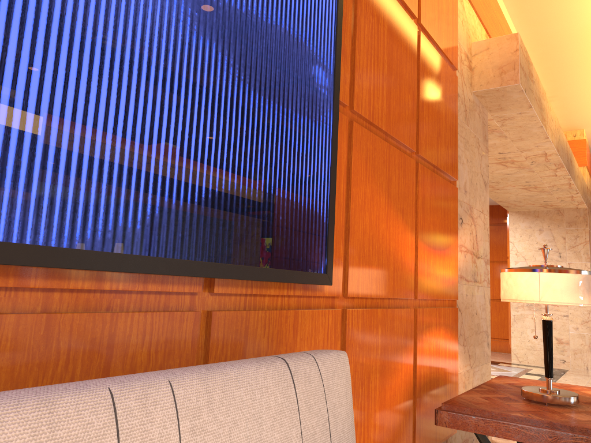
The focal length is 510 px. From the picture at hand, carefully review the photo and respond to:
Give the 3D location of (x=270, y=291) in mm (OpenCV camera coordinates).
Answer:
(-79, 291, 1655)

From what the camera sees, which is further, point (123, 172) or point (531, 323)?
point (531, 323)

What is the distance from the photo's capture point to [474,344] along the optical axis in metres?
3.78

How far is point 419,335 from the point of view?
2.73 meters

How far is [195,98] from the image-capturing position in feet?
4.39

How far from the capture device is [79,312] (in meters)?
1.09

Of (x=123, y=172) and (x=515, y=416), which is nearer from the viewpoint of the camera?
(x=123, y=172)

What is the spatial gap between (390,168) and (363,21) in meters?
0.70

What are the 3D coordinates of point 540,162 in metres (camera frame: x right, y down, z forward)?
(2.92, -0.46, 6.10)

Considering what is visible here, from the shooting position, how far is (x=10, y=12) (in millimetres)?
944

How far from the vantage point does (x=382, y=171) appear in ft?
8.00

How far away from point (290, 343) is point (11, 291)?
37.9 inches

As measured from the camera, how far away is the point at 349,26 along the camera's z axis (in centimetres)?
222

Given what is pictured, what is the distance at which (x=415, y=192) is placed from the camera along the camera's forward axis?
9.16 ft

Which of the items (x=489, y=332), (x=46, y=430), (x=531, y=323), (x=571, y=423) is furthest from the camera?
(x=531, y=323)

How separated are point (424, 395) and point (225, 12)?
224cm

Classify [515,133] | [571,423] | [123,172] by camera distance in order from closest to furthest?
[123,172]
[571,423]
[515,133]

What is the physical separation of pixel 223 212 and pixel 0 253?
0.60 meters

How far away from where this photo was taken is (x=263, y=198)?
156cm

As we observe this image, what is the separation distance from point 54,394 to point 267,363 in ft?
1.80

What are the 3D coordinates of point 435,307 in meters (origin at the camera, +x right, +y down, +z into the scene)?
(0.83, 0.63, 3.04)

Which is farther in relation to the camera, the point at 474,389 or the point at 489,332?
the point at 489,332

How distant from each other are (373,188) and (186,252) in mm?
1252
